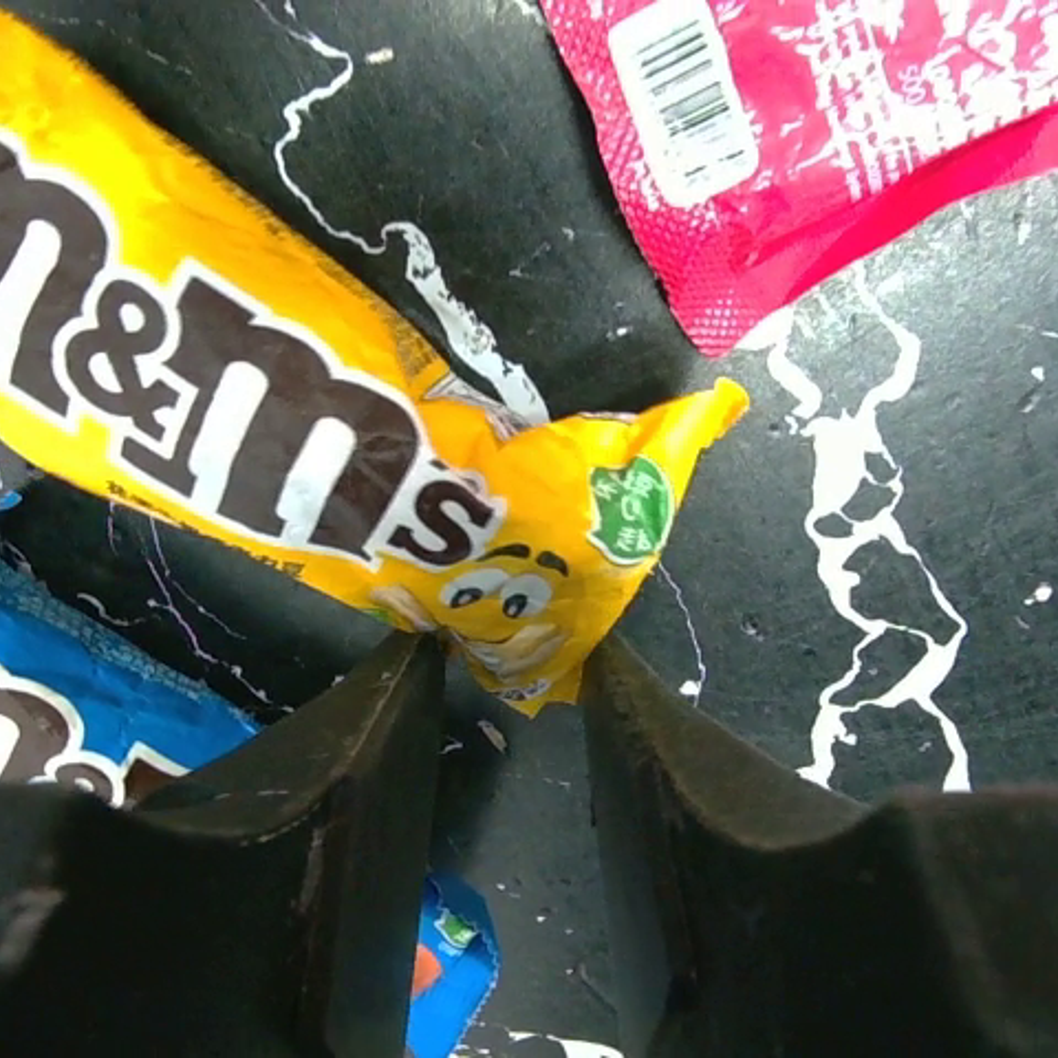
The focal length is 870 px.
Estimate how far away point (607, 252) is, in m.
0.12
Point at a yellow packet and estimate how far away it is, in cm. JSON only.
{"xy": [164, 347], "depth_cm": 10.2}
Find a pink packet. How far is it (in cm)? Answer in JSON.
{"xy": [774, 137], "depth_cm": 10.6}
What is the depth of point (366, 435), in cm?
10.6
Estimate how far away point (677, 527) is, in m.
0.14
